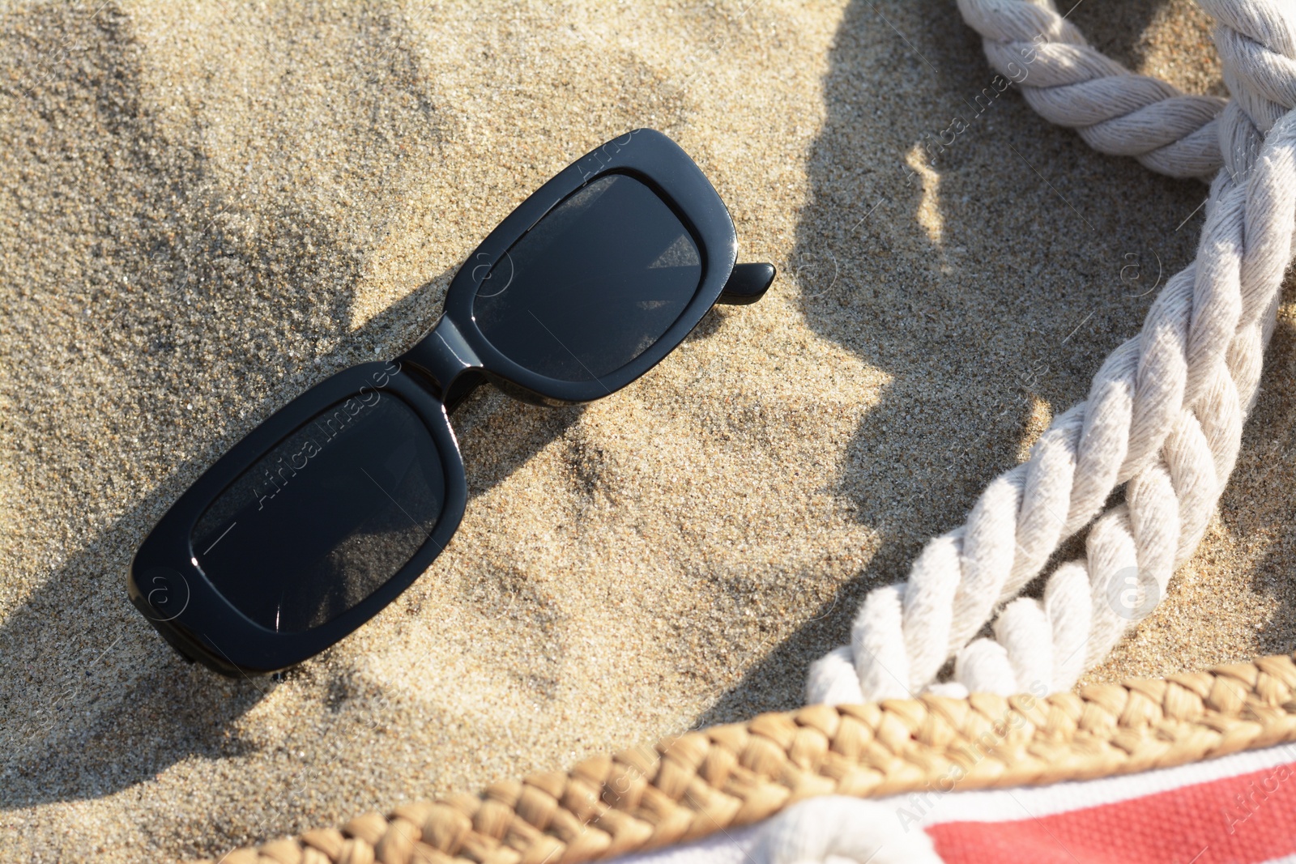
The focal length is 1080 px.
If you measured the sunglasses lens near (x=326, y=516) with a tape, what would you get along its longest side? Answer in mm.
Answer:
50 mm
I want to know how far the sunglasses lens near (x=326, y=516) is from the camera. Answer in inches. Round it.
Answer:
8 in
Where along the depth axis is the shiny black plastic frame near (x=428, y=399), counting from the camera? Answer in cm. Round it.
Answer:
21 cm
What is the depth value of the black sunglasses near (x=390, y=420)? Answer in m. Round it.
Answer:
0.21 m
